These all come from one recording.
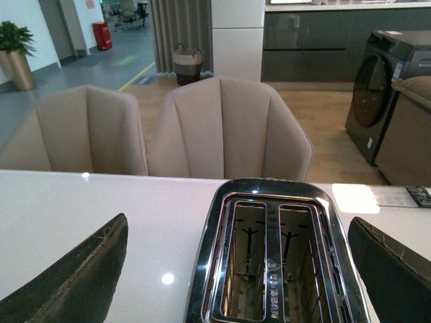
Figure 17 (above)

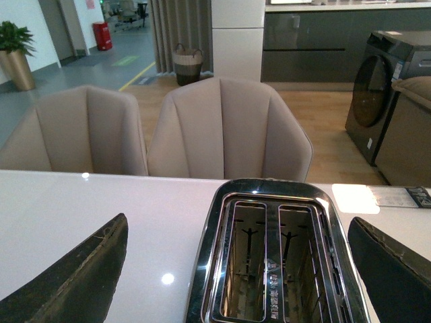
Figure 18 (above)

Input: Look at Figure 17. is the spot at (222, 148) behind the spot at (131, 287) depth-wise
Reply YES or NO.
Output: YES
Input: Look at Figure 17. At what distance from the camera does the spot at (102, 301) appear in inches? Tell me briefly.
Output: About 3.2 inches.
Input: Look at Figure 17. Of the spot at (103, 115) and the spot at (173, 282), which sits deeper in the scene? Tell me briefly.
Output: The spot at (103, 115) is the farther one.
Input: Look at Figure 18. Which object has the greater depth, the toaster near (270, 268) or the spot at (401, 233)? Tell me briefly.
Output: The spot at (401, 233) is the more distant one.
